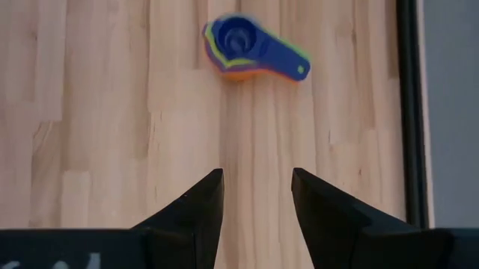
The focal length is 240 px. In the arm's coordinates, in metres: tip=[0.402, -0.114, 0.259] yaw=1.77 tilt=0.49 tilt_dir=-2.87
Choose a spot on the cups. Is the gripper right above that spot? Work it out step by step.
Cups: pixel (247, 47)
Where the gripper would land: (251, 171)
Error right in the image ≈ -0.006 m
Error up in the image ≈ 0.158 m
Image right, in the arm's axes = (cos(yaw), sin(yaw)) = (cos(1.77), sin(1.77)) = (-0.198, 0.980)
Image up, in the arm's axes = (-sin(yaw), cos(yaw)) = (-0.980, -0.198)
Move = error right × image right + error up × image up = -0.006 × (-0.198, 0.980) + 0.158 × (-0.980, -0.198) = (-0.154, -0.037) m
Goal = tip + move = (0.402, -0.114) + (-0.154, -0.037) = (0.248, -0.151) m
Length of the move = √((-0.154)² + (-0.037)²) = 0.158 m
Lined up (within 0.02 m)? 0.158 ≥ 0.02, so no
